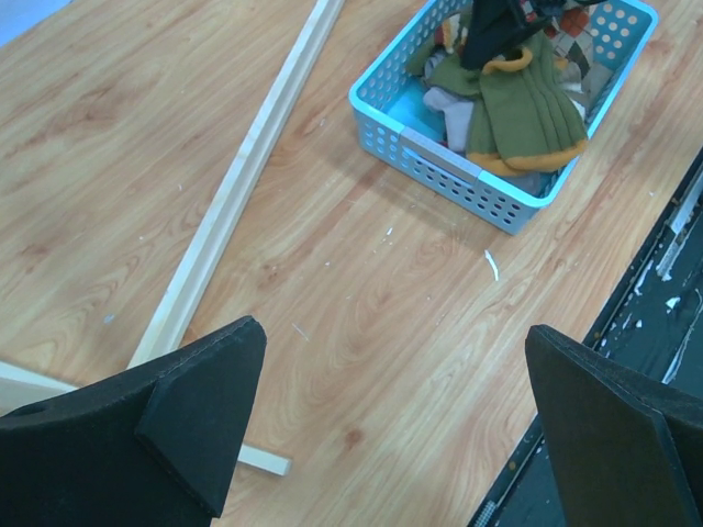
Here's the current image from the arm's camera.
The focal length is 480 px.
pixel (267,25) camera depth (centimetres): 58.6
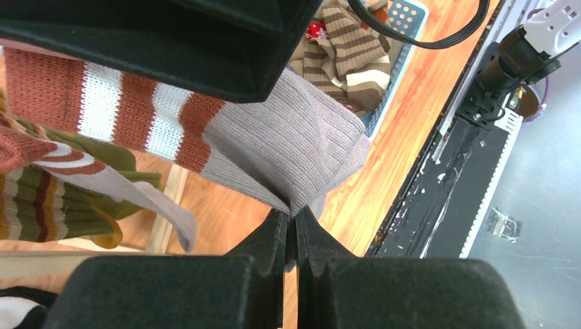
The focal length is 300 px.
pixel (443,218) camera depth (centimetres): 48.6
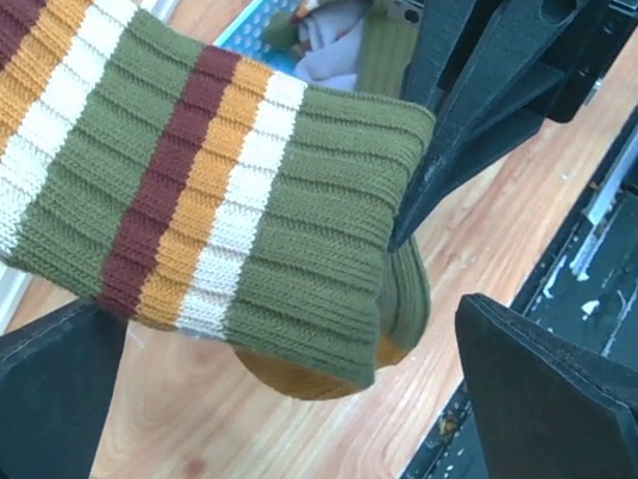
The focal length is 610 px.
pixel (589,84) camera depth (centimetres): 19.9
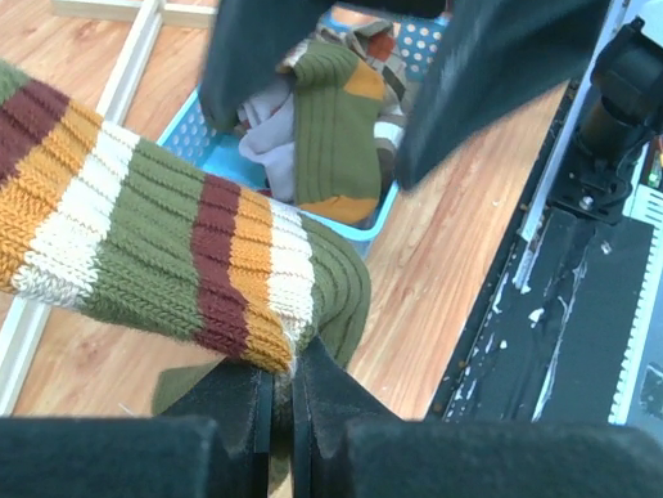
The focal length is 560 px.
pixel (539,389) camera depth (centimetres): 47.4
